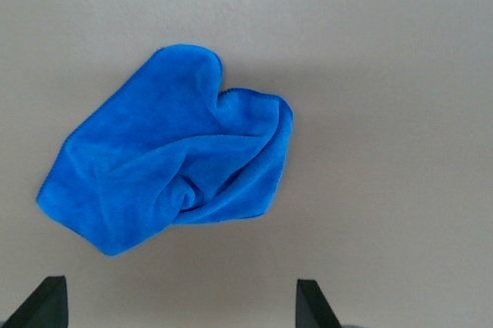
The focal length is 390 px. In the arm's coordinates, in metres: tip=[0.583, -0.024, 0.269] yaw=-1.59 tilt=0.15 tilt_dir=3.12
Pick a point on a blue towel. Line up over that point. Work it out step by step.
Blue towel: pixel (175, 151)
Spot straight below the gripper: (197, 138)
Error right in the picture ≈ -0.024 m
Error up in the picture ≈ -0.012 m
Picture right, in the arm's axes = (cos(yaw), sin(yaw)) = (cos(-1.59), sin(-1.59)) = (-0.019, -1.000)
Picture up, in the arm's axes = (-sin(yaw), cos(yaw)) = (1.000, -0.019)
Move = error right × picture right + error up × picture up = -0.024 × (-0.019, -1.000) + (-0.012) × (1.000, -0.019) = (-0.012, 0.024) m
Target = tip + move = (0.583, -0.024) + (-0.012, 0.024) = (0.571, 0.000) m
Length of the move = √((-0.012)² + 0.024²) = 0.027 m
Lined up to begin with (within 0.02 m)? 0.027 ≥ 0.02, so no
